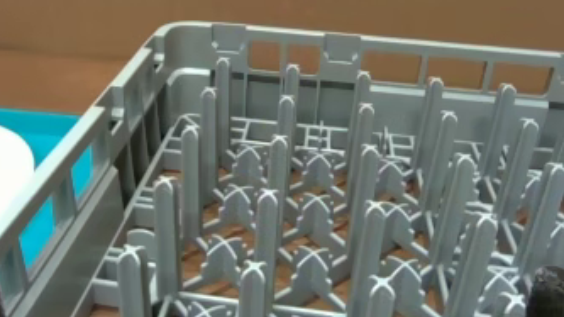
> Determine the axial distance between the fingertips and the dish rack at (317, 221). A rough figure will do.
9 inches
> Is the dish rack right of the gripper or left of it?
right
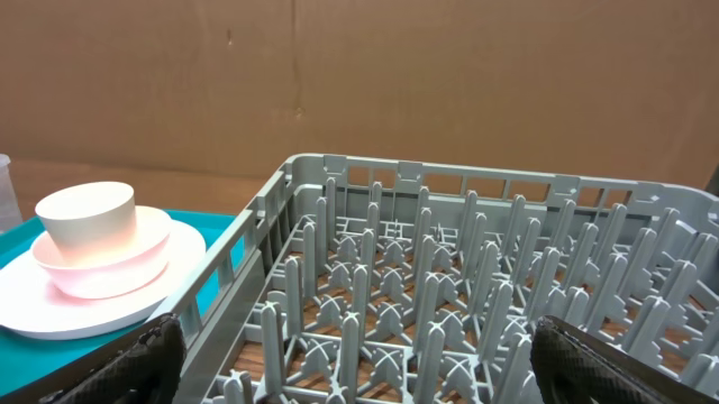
> Determine the axial distance between the fingertips and the dish rack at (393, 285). A rough figure will do.
9 inches
> Is the dish rack right of the gripper or left of it?
right
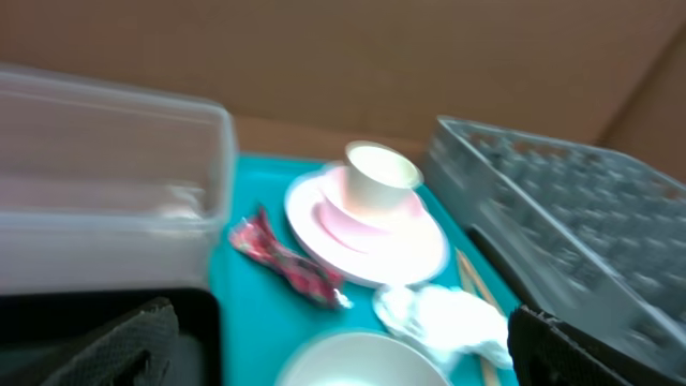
> Determine the axial distance between the fingertips and the teal tray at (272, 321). A rough figure will do.
5 inches
> Is the teal tray right of the gripper or left of it?
left
